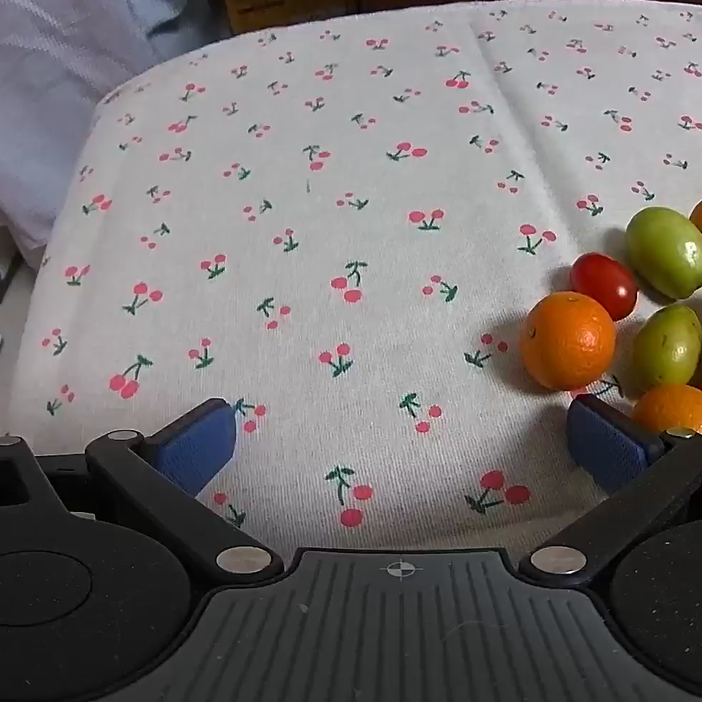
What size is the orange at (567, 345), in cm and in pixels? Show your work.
Actual size ~ 2.9 cm
Opposite edges: (565, 390), (570, 290)
Size in pixels = sqrt((570 - 565)**2 + (390 - 290)**2) = 100 px
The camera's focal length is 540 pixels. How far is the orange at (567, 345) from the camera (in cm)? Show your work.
Depth = focal length * actual size / size in pixels = 540 * 2.9 / 100 = 15.7 cm
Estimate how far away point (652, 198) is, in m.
0.21
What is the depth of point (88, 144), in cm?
27.4
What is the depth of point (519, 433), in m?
0.15
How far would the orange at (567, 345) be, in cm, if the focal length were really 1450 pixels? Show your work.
Depth = focal length * actual size / size in pixels = 1450 * 2.9 / 100 = 42.0 cm
